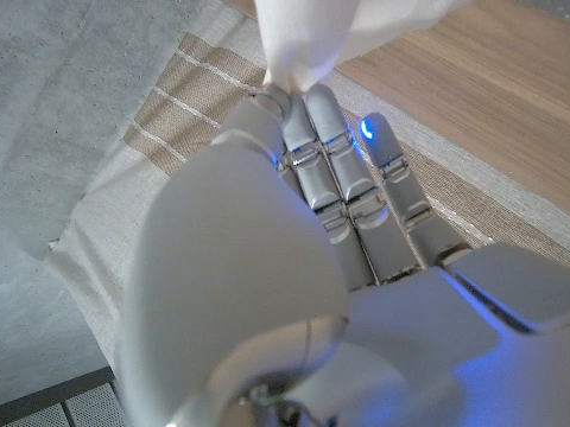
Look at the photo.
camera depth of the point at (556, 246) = 33 cm
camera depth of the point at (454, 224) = 39 cm
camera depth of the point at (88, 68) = 69 cm
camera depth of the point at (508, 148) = 32 cm
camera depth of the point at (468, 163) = 39 cm
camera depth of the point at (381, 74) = 40 cm
